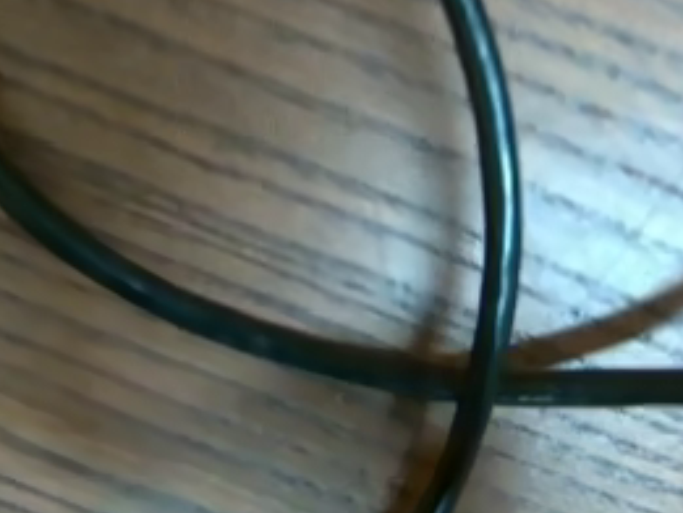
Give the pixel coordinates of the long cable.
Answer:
(495,202)

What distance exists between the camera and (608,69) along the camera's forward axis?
0.118 m

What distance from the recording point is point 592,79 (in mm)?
118

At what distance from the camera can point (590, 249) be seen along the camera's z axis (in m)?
0.120

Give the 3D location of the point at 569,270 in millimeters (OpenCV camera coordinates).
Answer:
(32, 2, 120)

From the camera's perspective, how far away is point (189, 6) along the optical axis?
0.377ft

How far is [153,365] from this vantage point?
0.389ft

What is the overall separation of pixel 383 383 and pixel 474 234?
2.5 cm

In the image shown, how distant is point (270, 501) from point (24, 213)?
5.2 centimetres

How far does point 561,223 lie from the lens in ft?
0.393

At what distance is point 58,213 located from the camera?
0.379 ft

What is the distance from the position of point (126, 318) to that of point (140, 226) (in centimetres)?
1.3

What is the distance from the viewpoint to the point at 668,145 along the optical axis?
0.120 metres

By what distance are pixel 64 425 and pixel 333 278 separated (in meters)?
0.043

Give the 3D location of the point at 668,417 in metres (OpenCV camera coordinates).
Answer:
(0.048, 0.024, 0.123)
